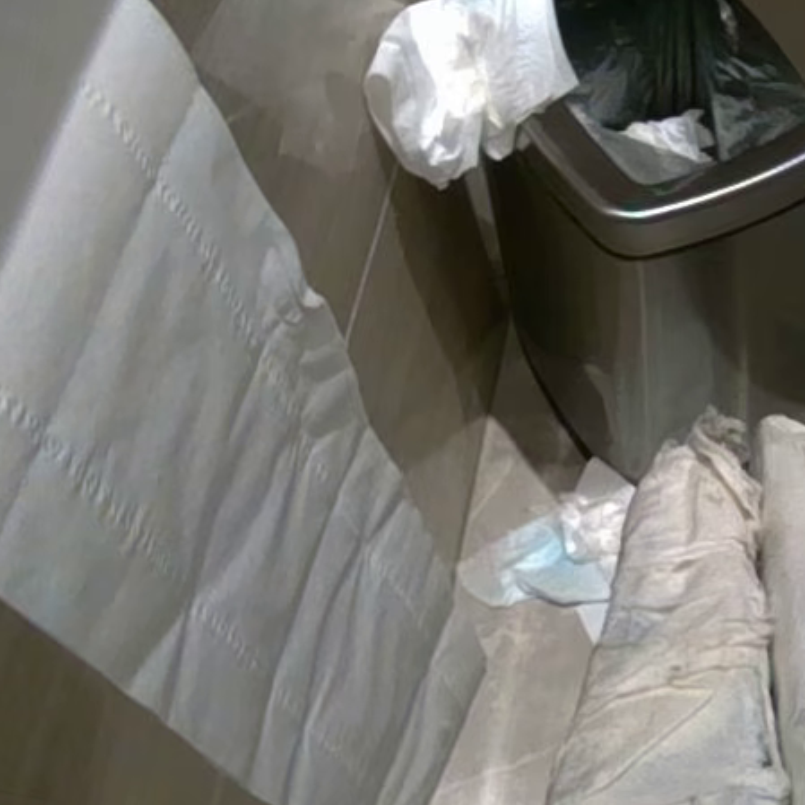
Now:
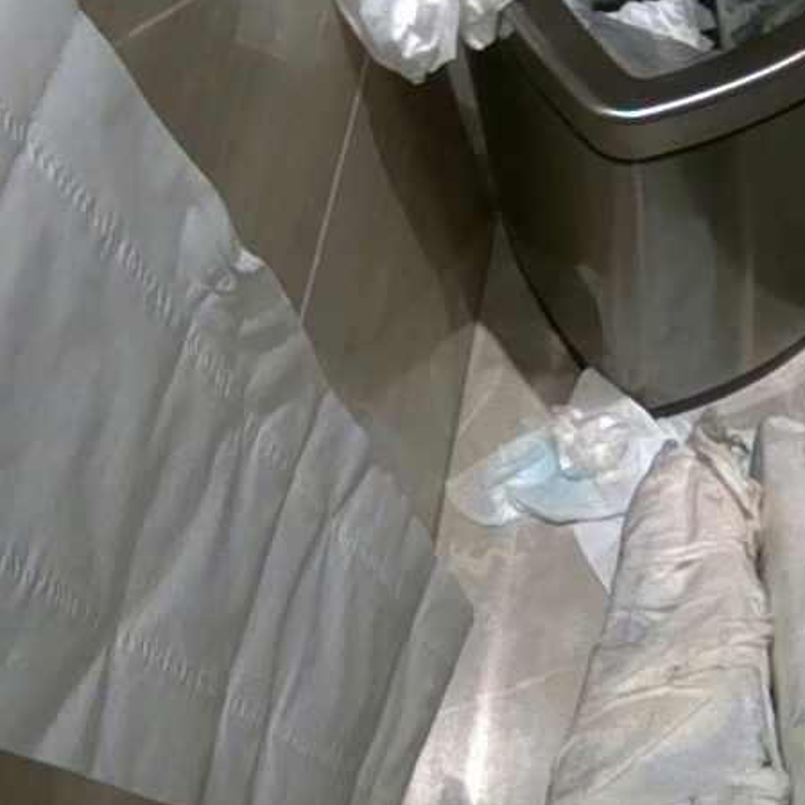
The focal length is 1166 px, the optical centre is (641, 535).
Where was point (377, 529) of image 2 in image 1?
[404, 560]
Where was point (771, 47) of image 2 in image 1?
[763, 158]
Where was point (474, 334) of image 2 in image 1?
[485, 426]
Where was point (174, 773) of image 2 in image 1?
[230, 741]
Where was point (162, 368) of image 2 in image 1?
[243, 379]
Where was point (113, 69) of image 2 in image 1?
[221, 130]
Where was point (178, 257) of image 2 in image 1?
[258, 288]
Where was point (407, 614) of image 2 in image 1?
[429, 645]
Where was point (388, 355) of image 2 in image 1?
[407, 440]
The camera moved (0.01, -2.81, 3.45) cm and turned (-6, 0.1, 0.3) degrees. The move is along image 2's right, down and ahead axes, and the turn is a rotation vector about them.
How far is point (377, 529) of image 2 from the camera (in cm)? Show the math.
Match in image 1: (404, 560)
Lens distortion: small
Without the rotation = (404, 560) rotated by (6, -0.1, -0.3) degrees = (401, 439)
Parallax in y = 439 − 529 = -90 px
Pixels from centre = 439 − 535 = -96 px
Depth = (focal length × move down − pixels from centre × move ahead) ÷ parallax = (1166 × (-2.81) − (-96) × 3.45) ÷ (-90) = (-3276.46 − (-331.2)) ÷ (-90) = -2945.26 ÷ (-90) = 32.7 cm
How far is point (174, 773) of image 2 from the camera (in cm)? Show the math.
Match in image 1: (230, 741)
Lens distortion: small
Without the rotation = (230, 741) rotated by (6, -0.1, -0.3) degrees = (234, 619)
Parallax in y = 619 − 773 = -154 px
Pixels from centre = 619 − 535 = 84 px
Depth = (focal length × move down − pixels from centre × move ahead) ÷ parallax = (1166 × (-2.81) − 84 × 3.45) ÷ (-154) = (-3276.46 − 289.8) ÷ (-154) = -3566.26 ÷ (-154) = 23.2 cm
